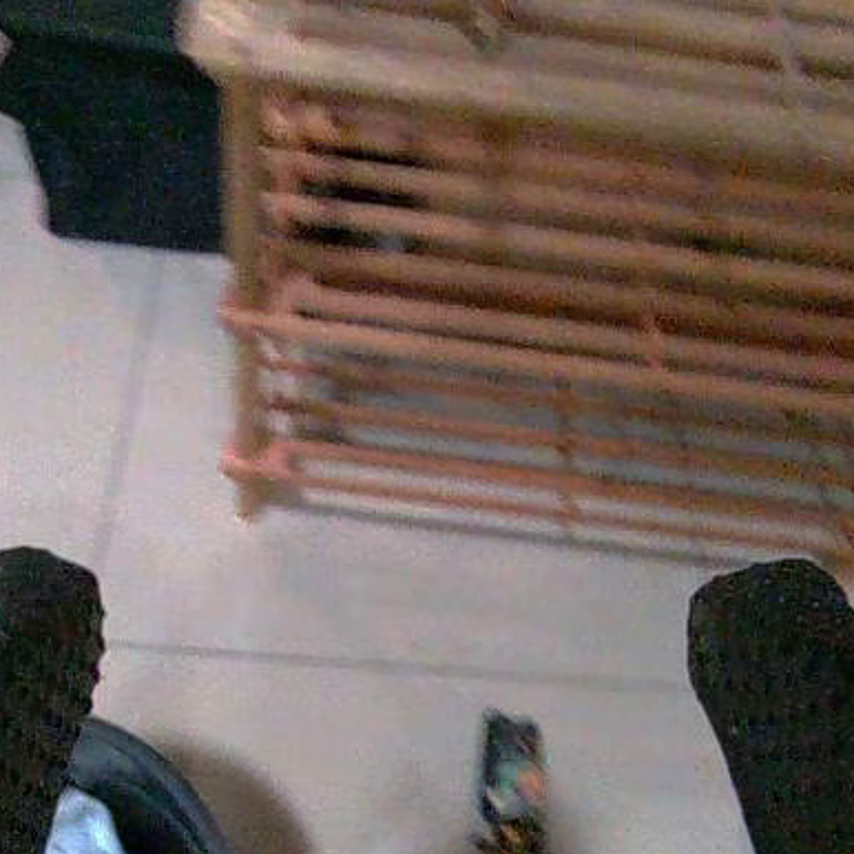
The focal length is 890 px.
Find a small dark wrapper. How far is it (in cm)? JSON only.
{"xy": [509, 753], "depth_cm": 68.1}
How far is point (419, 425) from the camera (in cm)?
82.9
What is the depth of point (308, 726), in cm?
70.4
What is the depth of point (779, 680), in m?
0.09
